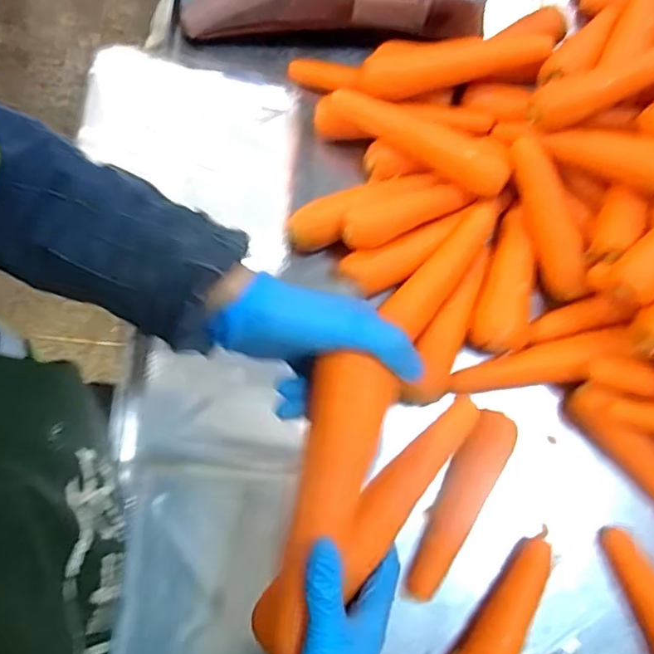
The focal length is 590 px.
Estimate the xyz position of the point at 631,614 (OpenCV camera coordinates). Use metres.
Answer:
(0.264, 0.249, 0.531)

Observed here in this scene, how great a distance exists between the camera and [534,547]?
52.9cm

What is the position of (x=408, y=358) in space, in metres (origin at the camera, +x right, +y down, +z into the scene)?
(0.048, 0.018, 0.350)

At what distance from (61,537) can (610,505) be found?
477 millimetres

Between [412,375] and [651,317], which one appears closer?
[412,375]

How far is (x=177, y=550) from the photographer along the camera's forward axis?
52.5cm

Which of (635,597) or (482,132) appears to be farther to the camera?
(482,132)

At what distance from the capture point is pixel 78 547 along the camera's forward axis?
0.282 m

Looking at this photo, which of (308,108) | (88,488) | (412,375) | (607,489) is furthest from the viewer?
(308,108)

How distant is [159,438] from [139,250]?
254 mm

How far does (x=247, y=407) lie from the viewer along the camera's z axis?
558mm

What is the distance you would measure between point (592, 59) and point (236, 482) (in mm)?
503

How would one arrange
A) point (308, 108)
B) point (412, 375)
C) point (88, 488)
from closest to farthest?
point (88, 488)
point (412, 375)
point (308, 108)

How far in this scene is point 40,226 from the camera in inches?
13.45

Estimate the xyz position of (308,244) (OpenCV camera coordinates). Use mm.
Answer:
(-19, -82, 581)

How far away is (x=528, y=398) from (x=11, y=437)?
1.556ft

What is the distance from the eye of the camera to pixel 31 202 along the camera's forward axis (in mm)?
346

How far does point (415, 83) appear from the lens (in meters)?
0.590

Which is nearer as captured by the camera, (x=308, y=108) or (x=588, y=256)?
(x=588, y=256)

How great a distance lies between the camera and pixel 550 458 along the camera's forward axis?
57.0 cm

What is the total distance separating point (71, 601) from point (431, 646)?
34.9cm

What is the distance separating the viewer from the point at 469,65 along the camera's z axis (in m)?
0.567

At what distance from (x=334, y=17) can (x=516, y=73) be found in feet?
0.642
